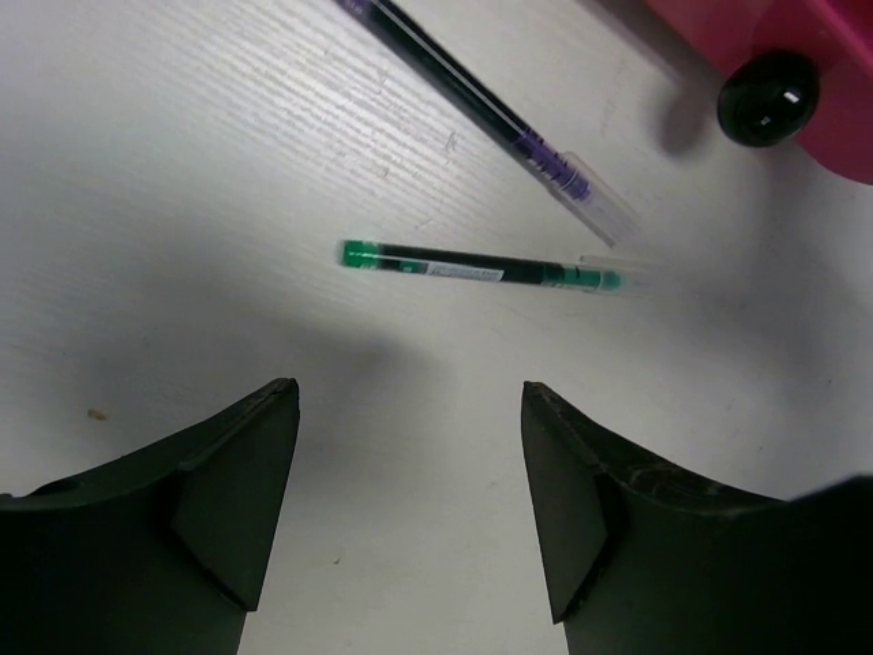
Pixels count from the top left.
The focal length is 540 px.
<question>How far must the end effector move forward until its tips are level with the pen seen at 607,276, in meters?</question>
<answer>0.075 meters more.</answer>
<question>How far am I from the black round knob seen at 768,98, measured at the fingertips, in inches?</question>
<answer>approx 6.1 inches</answer>
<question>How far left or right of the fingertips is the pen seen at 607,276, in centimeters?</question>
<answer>Estimate: 7.9 centimeters right.</answer>
